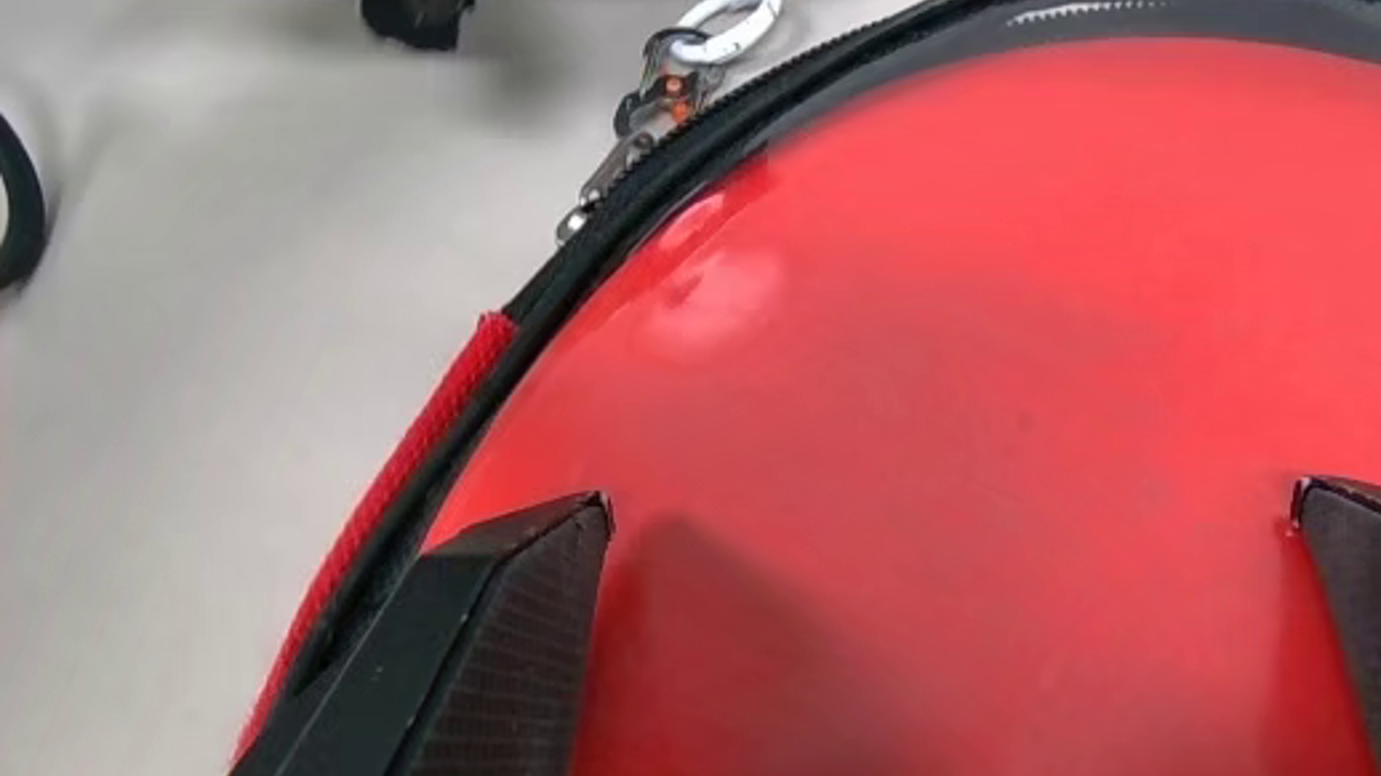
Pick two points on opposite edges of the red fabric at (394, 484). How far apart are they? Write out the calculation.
Real size ≈ 4.8 cm
Opposite edges: (265, 684), (502, 317)
Size in the image = √((502 − 265)² + (684 − 317)²) = 437 px
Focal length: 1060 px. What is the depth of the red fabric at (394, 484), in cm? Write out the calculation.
Distance = focal length × real size ÷ size in the image = 1060 × 4.8 ÷ 437 = 11.6 cm
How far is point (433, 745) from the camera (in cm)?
6.3
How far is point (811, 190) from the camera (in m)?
0.13
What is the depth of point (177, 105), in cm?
18.8
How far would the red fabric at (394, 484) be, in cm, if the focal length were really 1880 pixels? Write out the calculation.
Distance = focal length × real size ÷ size in the image = 1880 × 4.8 ÷ 437 = 20.6 cm
